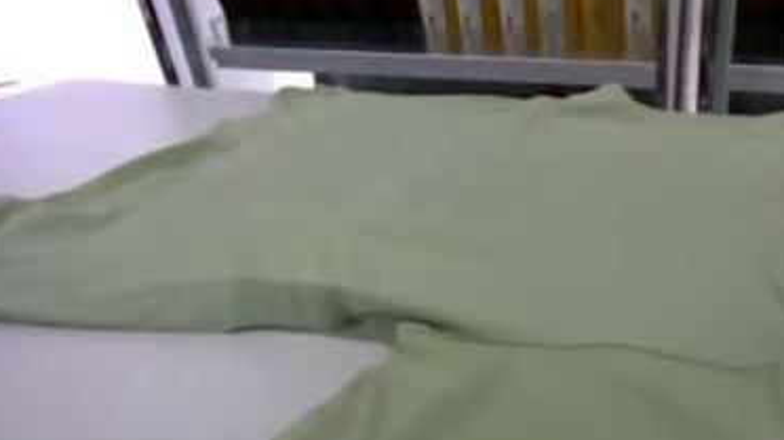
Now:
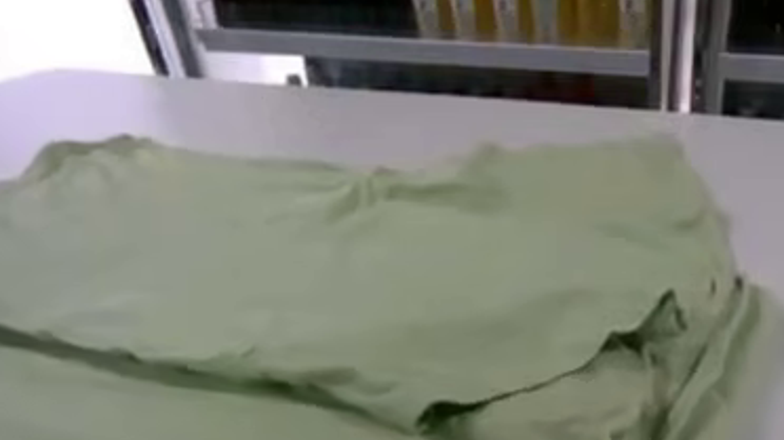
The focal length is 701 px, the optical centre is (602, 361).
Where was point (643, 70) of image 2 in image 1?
[650, 82]
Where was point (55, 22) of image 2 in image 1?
[72, 46]
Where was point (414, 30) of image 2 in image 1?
[423, 46]
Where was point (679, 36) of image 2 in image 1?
[685, 48]
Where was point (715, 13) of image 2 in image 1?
[720, 25]
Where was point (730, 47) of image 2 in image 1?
[735, 58]
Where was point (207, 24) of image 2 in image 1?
[220, 42]
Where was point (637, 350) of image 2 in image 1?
moved
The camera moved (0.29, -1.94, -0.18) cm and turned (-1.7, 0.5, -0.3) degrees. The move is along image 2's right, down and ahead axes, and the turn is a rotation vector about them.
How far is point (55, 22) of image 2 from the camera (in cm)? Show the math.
Same point in image 1: (72, 46)
Lens distortion: small
Corrected for the turn = (72, 46) rotated by (1.7, -0.5, 0.3) degrees = (56, 16)
Disparity in y = 16 - 22 = -6 px, too small to triangulate
Depth by eye ≈ 217.0 cm
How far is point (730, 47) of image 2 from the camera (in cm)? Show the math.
Same point in image 1: (735, 58)
Lens distortion: small
Corrected for the turn = (735, 58) rotated by (1.7, -0.5, 0.3) degrees = (732, 34)
Disparity in y = 34 - 47 = -13 px
Pixels from centre = 34 - 361 = -327 px
Depth = (focal length * move down - pixels from centre * move ahead) / disparity = (701 * (-1.94) - (-327) * (-0.18)) / (-13) = (-1359.94 - 58.86) / (-13) = -1418.8 / (-13) = 109.1 cm
